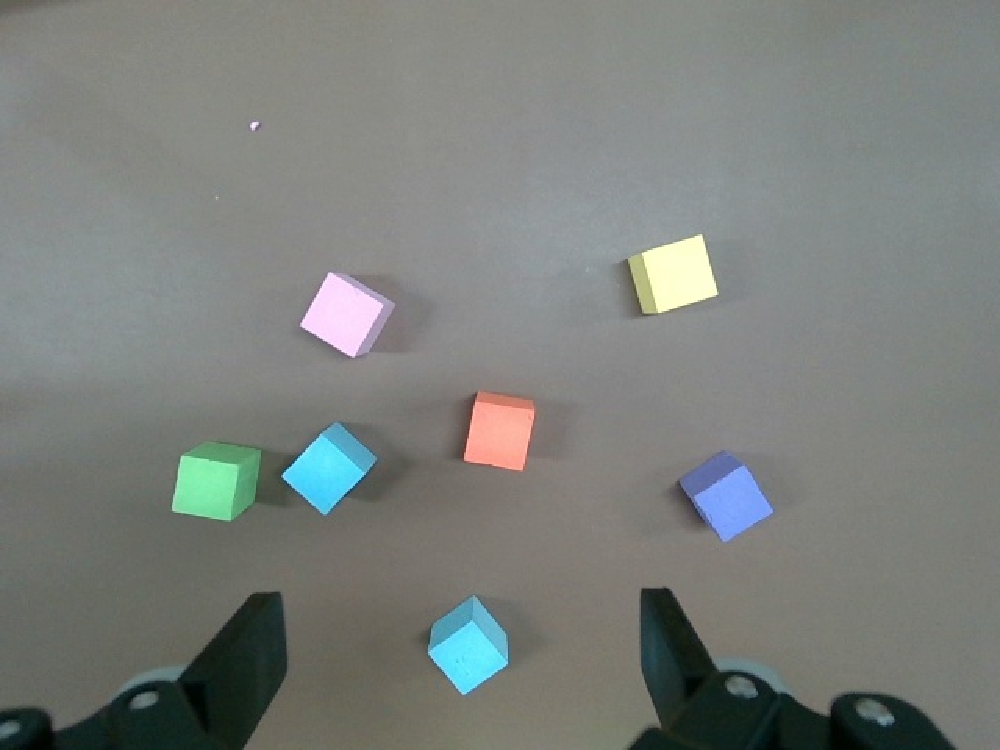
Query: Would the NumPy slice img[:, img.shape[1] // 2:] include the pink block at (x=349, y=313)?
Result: No
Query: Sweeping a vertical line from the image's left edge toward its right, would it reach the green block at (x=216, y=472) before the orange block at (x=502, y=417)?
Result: Yes
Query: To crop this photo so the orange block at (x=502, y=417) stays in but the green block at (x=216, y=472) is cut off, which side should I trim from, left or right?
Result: Left
